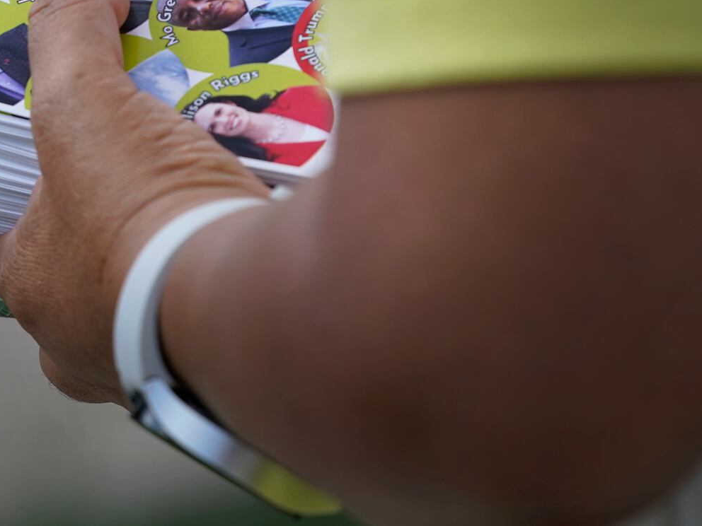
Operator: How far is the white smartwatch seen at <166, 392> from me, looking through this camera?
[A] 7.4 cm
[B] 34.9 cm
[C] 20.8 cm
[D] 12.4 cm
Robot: [B]
